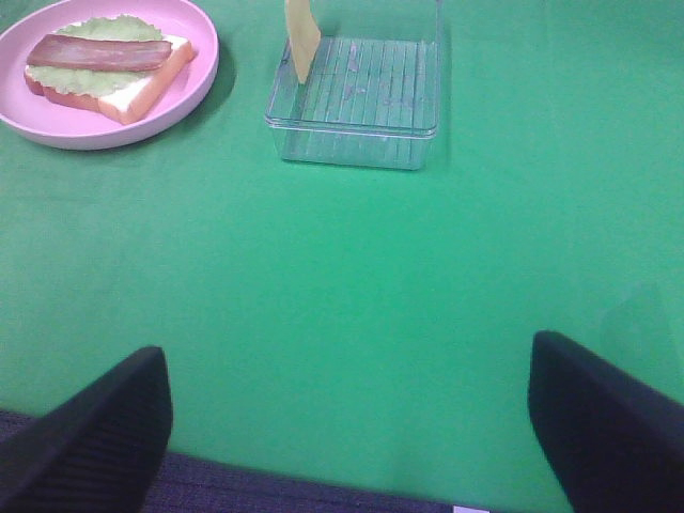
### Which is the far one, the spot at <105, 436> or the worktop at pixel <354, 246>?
I think the worktop at pixel <354, 246>.

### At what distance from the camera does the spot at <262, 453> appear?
That's 31.7 cm.

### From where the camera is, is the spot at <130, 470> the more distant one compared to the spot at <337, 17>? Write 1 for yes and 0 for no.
0

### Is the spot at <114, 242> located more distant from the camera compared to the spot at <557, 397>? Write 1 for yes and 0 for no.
1

